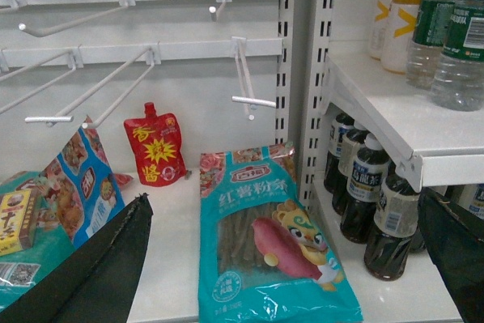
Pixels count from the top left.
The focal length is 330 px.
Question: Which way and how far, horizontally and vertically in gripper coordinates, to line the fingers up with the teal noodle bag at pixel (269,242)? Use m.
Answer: 0.018 right; 0.297 down

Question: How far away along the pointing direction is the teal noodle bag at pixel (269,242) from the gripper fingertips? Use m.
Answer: 0.252

